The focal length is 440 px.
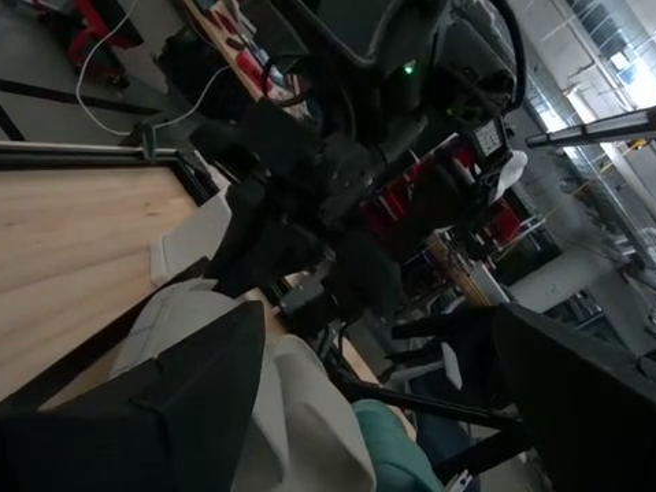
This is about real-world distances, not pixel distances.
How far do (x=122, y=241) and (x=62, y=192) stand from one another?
88mm

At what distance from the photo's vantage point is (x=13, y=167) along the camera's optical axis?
19.50 inches

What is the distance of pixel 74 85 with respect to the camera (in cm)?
247.7

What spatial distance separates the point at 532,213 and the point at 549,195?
27.6 cm

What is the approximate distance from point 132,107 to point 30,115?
85.3 cm

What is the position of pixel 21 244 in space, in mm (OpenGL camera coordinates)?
(-307, 1, -448)

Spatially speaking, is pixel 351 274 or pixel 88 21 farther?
pixel 88 21

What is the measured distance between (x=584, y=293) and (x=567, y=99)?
212.1cm

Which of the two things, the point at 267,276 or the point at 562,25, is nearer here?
the point at 267,276

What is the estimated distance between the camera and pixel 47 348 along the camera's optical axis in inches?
15.96

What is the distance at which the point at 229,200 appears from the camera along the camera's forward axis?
324 millimetres

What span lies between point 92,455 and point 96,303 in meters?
0.491

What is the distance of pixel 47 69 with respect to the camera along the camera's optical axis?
2.373 m

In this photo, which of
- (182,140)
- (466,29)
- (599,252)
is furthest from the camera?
(599,252)

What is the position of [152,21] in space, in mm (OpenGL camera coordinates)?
(-1235, 1583, -3149)

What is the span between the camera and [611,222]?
15.583 ft

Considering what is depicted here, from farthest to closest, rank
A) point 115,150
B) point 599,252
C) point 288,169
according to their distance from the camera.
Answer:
point 599,252
point 115,150
point 288,169

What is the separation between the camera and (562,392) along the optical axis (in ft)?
0.255

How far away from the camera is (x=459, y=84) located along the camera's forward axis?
1.009 feet

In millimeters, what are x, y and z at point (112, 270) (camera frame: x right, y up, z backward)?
(-253, -29, -527)

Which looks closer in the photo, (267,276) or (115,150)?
(267,276)

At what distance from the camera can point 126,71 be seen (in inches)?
117.00

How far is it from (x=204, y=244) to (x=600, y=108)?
4620 mm
